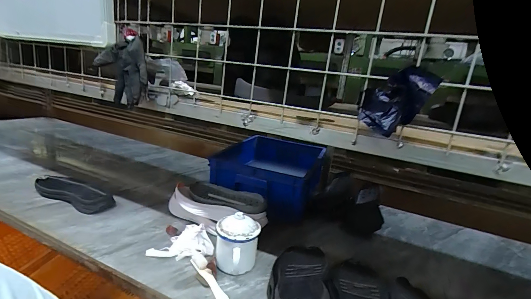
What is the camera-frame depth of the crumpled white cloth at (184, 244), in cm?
73.5
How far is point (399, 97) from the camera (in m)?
0.40
